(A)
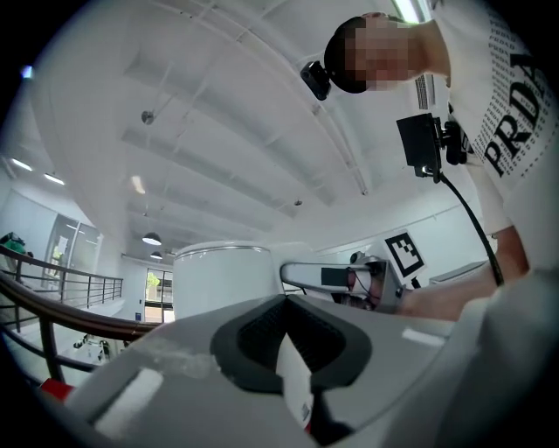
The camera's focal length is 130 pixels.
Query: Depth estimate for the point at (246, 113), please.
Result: 6 ft
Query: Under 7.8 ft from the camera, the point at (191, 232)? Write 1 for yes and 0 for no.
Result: 0
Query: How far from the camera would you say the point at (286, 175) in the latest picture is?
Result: 11 ft
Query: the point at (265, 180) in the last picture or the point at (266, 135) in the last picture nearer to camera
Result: The point at (266, 135) in the last picture
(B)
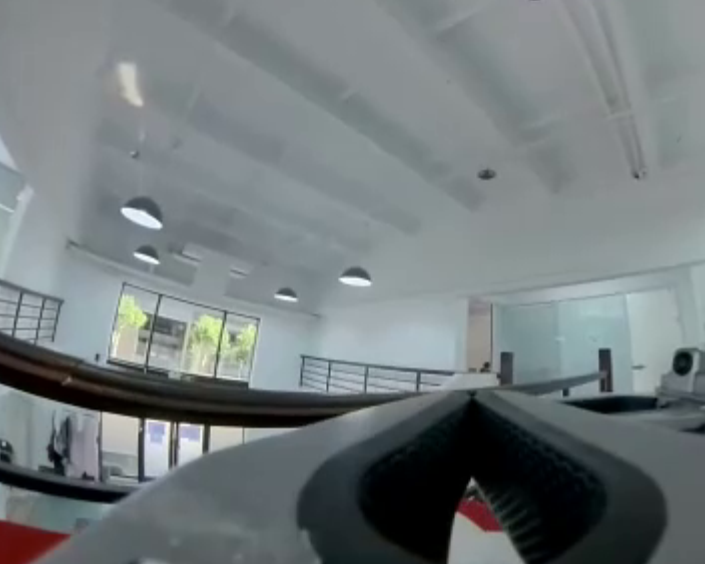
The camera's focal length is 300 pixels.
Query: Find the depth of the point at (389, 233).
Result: 21 ft
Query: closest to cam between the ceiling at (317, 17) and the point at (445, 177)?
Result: The ceiling at (317, 17)
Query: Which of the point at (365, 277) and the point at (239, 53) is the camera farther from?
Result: The point at (365, 277)
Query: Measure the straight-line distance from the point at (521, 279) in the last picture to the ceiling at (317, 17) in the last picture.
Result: 14 ft
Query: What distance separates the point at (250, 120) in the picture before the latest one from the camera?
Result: 6 ft
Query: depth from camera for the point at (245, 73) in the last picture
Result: 10 ft
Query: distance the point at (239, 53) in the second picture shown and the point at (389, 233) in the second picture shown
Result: 14 ft
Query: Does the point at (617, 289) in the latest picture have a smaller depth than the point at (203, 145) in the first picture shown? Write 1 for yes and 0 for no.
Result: 0
